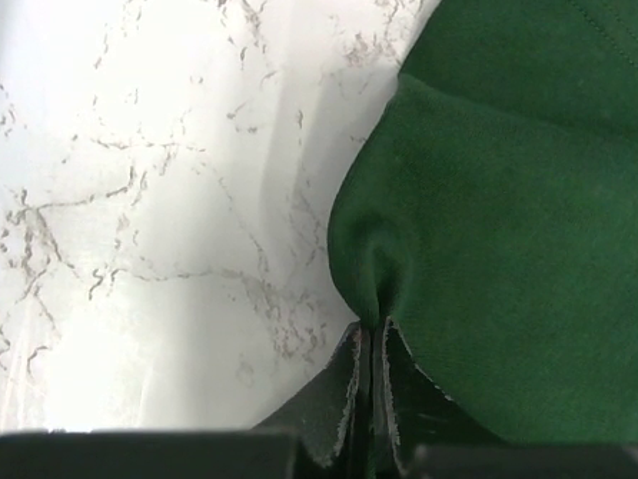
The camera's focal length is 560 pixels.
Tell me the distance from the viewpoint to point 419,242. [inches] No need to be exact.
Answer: 6 in
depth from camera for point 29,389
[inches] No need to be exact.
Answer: 5 in
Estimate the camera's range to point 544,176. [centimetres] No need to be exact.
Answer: 16 cm
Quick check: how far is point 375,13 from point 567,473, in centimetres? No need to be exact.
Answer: 15 cm
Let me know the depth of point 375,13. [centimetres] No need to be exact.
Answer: 15 cm
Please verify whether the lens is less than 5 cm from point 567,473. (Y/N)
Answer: Y
